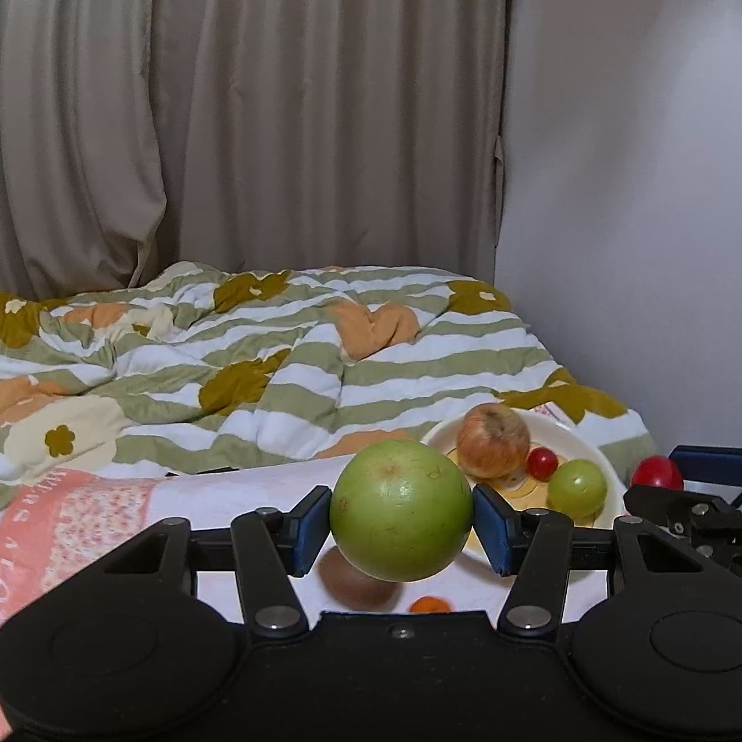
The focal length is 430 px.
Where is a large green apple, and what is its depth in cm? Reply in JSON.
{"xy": [401, 509], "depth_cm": 13.0}
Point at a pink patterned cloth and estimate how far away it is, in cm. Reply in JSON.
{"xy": [61, 514], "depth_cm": 31.7}
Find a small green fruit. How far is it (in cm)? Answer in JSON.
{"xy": [576, 486], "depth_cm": 35.0}
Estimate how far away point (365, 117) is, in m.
1.130
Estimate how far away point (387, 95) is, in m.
1.089
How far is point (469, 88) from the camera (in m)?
1.123
